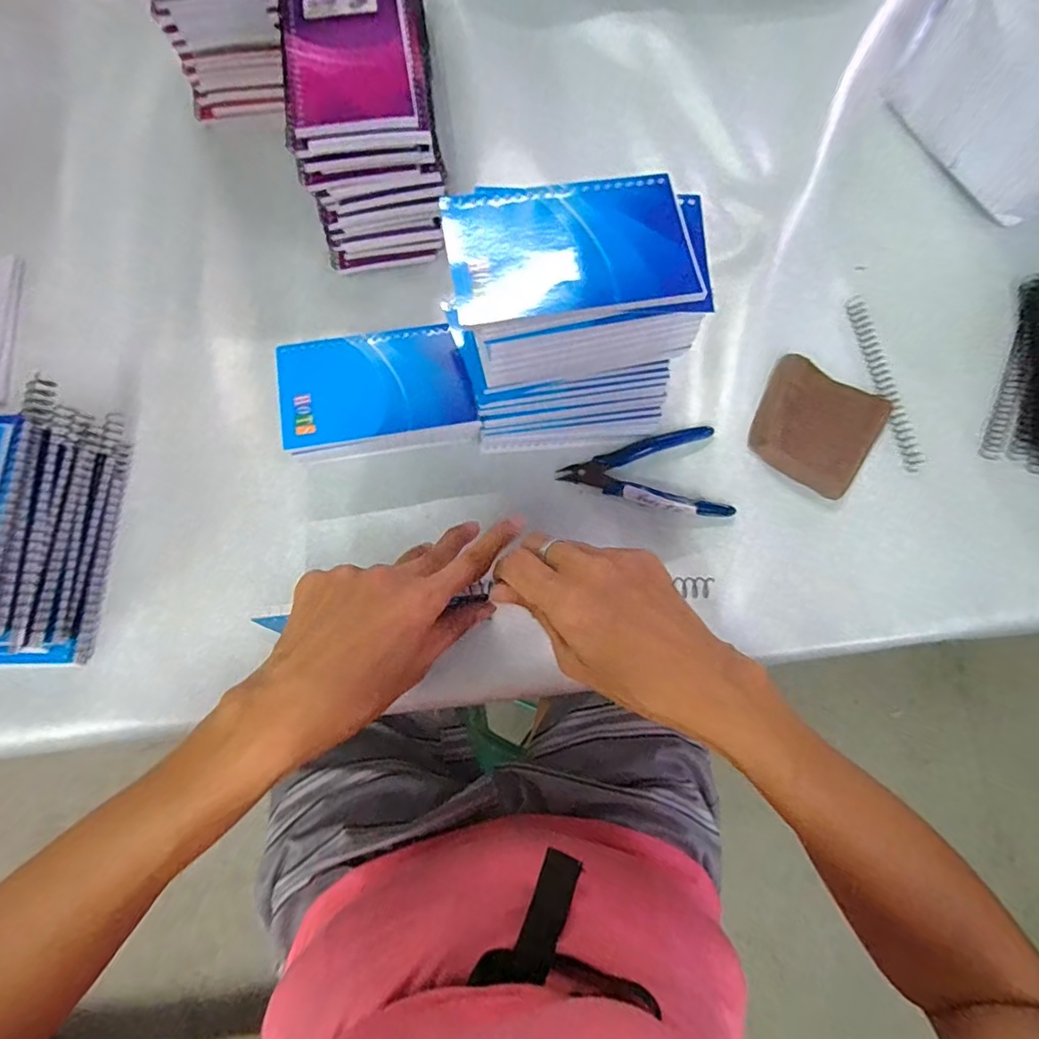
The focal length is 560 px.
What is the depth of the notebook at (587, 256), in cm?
30.2
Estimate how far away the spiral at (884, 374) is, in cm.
43.8
